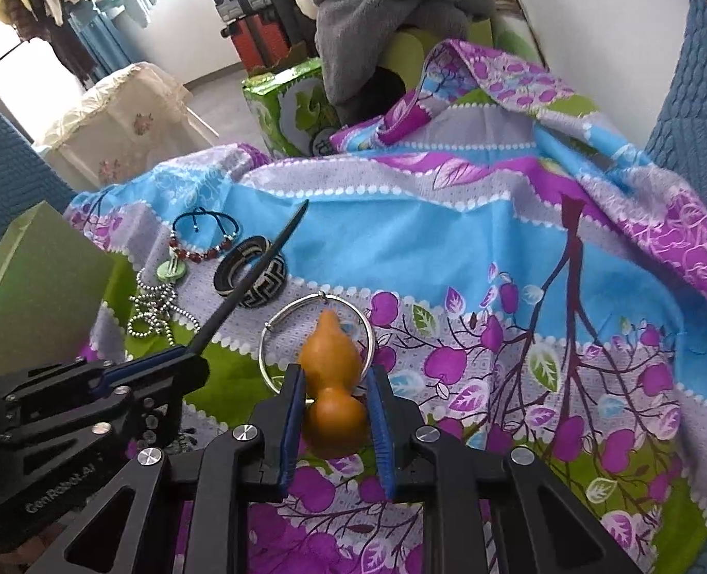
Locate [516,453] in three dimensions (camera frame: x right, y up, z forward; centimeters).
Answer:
(4.4, -4.3, 6.7)

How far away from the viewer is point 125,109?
46.5 cm

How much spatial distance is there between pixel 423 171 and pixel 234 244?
0.498ft

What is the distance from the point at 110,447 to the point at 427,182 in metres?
0.236

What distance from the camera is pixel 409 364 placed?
0.160 meters

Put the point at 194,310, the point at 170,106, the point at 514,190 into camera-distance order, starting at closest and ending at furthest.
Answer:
the point at 514,190 → the point at 194,310 → the point at 170,106

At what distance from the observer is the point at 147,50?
1.401m

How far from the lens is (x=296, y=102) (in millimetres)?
578

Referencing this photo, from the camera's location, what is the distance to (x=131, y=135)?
0.494 metres

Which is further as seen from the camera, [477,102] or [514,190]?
[477,102]

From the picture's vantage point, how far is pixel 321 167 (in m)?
0.239

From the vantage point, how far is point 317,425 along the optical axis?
0.330 feet

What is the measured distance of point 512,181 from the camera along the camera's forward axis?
7.12 inches

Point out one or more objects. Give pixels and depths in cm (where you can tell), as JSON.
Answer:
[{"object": "silver bangle", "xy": [278, 324]}, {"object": "orange gourd pendant", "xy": [332, 360], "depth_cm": 11.7}]

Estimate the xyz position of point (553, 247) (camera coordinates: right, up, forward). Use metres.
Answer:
(0.125, 0.025, 0.168)

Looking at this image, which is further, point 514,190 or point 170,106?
point 170,106

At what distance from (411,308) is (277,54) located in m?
1.483

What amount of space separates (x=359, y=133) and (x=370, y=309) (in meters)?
0.374
